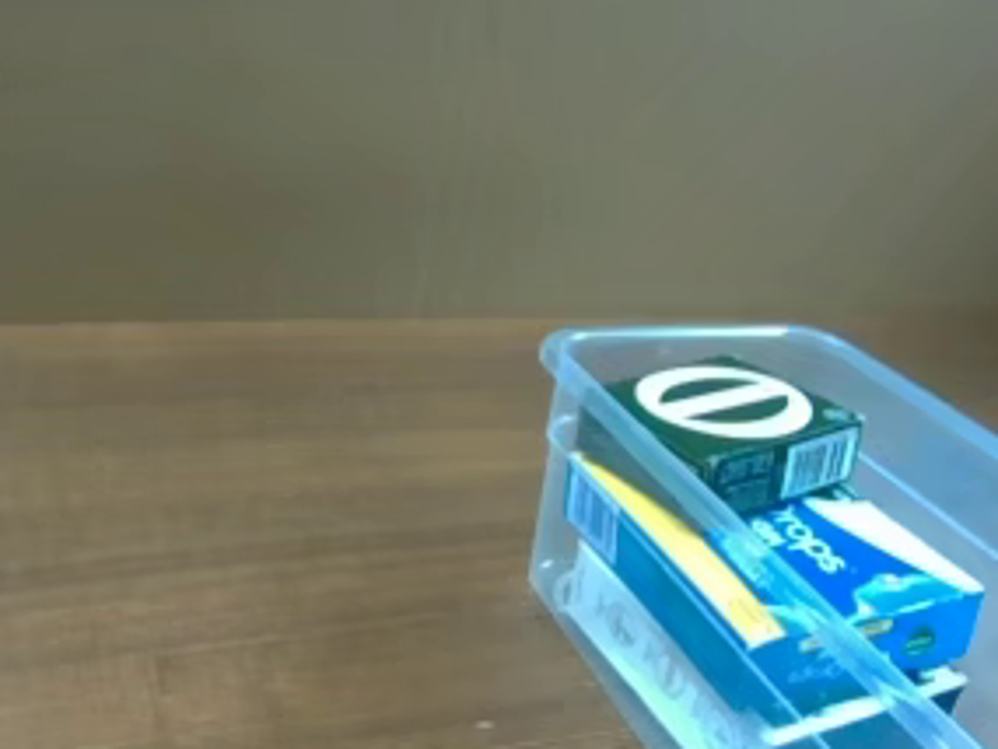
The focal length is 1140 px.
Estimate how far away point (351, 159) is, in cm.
60.7
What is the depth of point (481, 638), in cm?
41.1
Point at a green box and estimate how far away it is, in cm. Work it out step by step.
Location: (765, 435)
Endpoints: (624, 382), (840, 481)
Span in the image = sqrt((840 - 624)**2 + (481 - 382)**2) = 238 px
Real span ~ 7.6 cm
Depth = focal length * real span / span in the image = 1140 * 7.6 / 238 = 36.4 cm
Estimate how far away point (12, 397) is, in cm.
52.5
